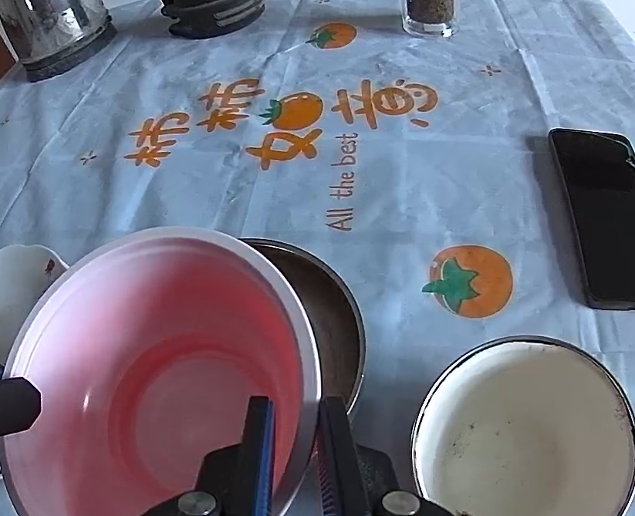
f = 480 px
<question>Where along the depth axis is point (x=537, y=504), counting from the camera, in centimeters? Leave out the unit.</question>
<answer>19.7</answer>
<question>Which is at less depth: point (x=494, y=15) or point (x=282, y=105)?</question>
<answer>point (x=282, y=105)</answer>
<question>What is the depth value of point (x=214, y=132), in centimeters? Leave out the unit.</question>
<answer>41.1</answer>
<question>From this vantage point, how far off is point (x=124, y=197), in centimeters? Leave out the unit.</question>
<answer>37.8</answer>
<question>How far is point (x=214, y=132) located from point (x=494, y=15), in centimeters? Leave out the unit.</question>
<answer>36.6</answer>
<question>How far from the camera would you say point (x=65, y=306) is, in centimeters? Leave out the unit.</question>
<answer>15.6</answer>
